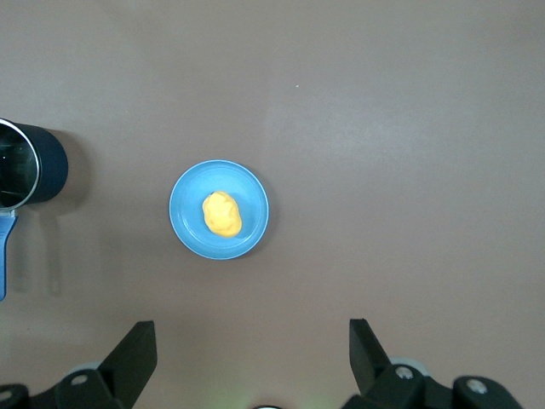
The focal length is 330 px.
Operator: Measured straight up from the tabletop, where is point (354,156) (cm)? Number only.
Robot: 0
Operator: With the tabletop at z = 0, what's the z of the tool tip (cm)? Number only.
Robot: 50
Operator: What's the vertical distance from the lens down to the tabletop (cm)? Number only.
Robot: 66
